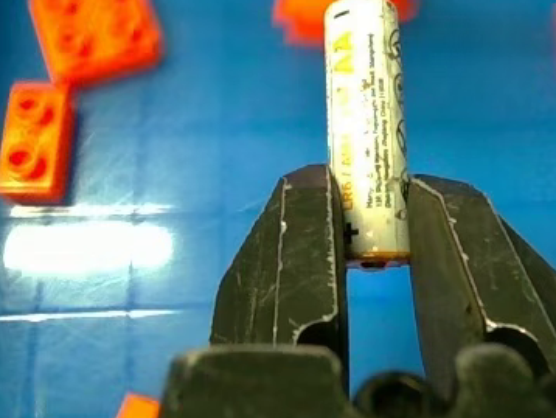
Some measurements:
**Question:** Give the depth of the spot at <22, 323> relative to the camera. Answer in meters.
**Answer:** 0.156 m

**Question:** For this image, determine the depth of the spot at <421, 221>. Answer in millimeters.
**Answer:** 95 mm

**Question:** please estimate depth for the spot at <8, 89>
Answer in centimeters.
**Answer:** 17.8 cm

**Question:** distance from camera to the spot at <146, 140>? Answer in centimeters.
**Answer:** 17.5 cm

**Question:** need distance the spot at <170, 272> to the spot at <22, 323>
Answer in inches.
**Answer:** 1.5 in

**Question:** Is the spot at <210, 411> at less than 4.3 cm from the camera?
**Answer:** no

